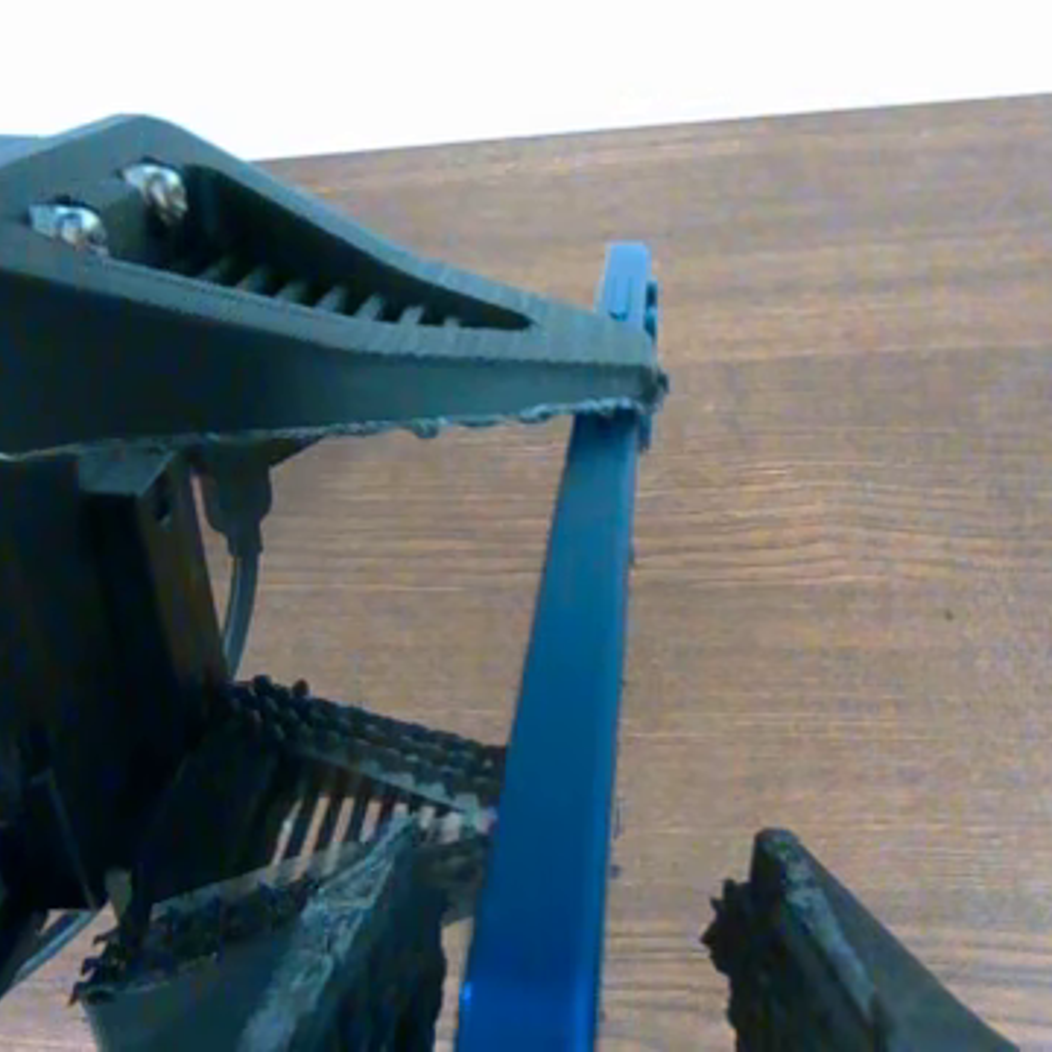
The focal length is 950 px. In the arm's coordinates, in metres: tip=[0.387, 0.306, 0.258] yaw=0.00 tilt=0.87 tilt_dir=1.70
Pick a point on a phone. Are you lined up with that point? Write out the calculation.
Phone: at (571, 673)
Where the gripper would land if it went straight down: (588, 870)
Error right in the image ~ 0.000 m
Error up in the image ~ 0.018 m
Image right, in the arm's axes = (cos(yaw), sin(yaw)) = (cos(0.00), sin(0.00)) = (1.000, 0.000)
Image up, in the arm's axes = (-sin(yaw), cos(yaw)) = (0.000, 1.000)
Move = error right * image right + error up * image up = 0.000 * (1.000, 0.000) + 0.018 * (0.000, 1.000) = (0.000, 0.018) m
Goal = tip + move = (0.387, 0.306) + (0.000, 0.018) = (0.387, 0.324) m
Distance to move = sqrt(0.000**2 + 0.018**2) = 0.018 m
Lined up (within 0.02 m)? 0.018 < 0.02, so yes
